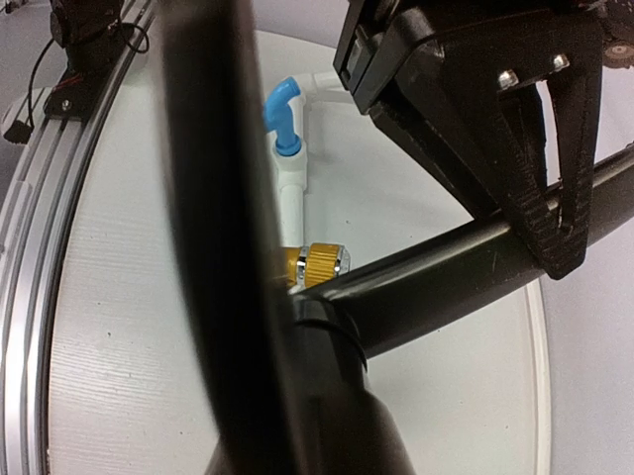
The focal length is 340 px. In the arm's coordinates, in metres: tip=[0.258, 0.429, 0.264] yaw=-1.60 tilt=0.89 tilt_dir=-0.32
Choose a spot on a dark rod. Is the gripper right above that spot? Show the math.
Dark rod: at (408, 294)
Where the gripper would land: (225, 377)
Gap right in the image ~ 0.020 m
Gap up in the image ~ 0.032 m
Image right, in the arm's axes = (cos(yaw), sin(yaw)) = (cos(-1.60), sin(-1.60)) = (-0.029, -1.000)
Image up, in the arm's axes = (-sin(yaw), cos(yaw)) = (1.000, -0.029)
Move = gap right * image right + gap up * image up = 0.020 * (-0.029, -1.000) + 0.032 * (1.000, -0.029) = (0.031, -0.021) m
Target = tip + move = (0.258, 0.429) + (0.031, -0.021) = (0.289, 0.408) m
Distance to move = sqrt(0.031**2 + (-0.021)**2) = 0.037 m
Lined up (within 0.02 m)? 0.037 >= 0.02, so no
